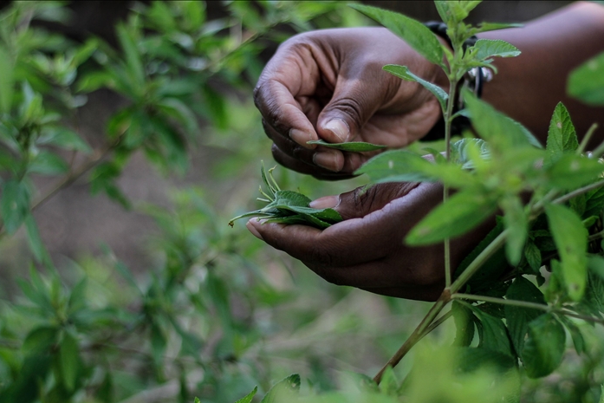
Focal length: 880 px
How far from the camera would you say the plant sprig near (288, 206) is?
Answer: The plant sprig near (288, 206) lies at roughly 55.6 centimetres from the camera.
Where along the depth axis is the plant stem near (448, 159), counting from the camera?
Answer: Along the camera's viewing axis, the plant stem near (448, 159) is 51.6 centimetres out.
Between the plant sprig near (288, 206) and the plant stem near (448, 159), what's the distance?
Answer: From the plant sprig near (288, 206) to the plant stem near (448, 159) it is 10.6 centimetres.
